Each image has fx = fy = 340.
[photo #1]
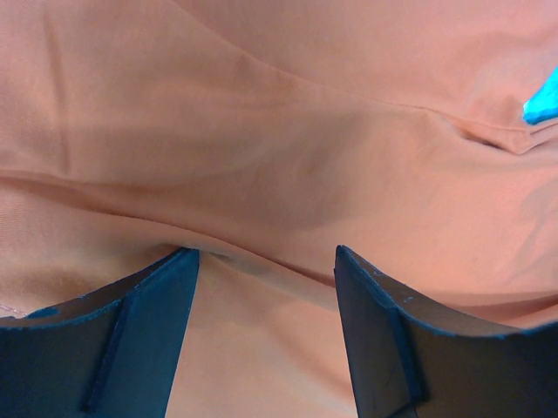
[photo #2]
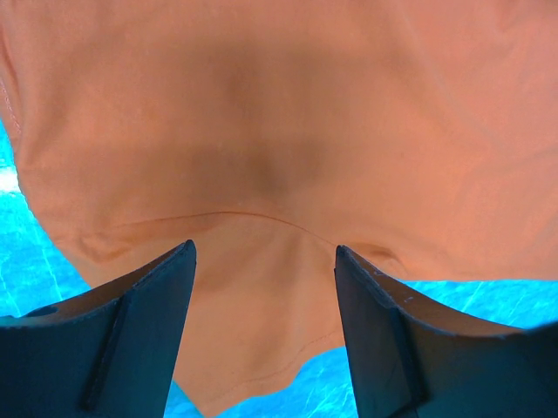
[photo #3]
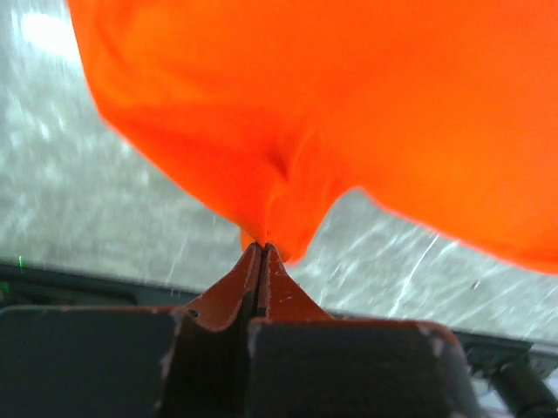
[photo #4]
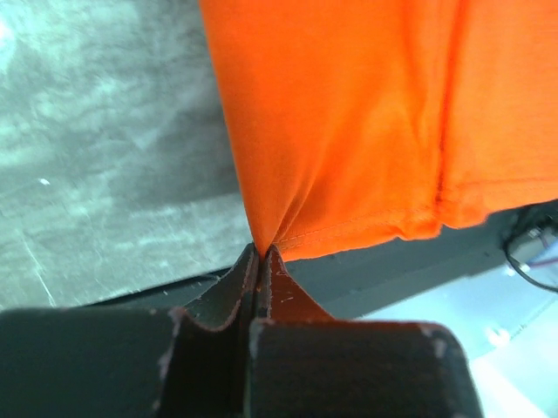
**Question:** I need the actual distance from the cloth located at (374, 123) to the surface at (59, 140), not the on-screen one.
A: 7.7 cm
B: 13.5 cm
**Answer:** B

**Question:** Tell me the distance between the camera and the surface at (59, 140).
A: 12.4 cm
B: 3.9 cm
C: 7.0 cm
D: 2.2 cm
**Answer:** A

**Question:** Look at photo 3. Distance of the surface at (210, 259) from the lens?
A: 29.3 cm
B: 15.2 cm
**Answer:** A

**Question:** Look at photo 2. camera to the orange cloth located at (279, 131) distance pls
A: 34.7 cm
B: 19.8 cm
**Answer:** B

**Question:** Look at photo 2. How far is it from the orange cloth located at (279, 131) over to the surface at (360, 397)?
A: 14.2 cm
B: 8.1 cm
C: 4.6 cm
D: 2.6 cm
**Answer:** A

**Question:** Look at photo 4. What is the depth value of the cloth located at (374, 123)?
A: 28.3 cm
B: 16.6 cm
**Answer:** B

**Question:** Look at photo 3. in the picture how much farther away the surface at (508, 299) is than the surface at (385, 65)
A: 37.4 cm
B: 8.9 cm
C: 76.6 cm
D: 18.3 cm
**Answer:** D

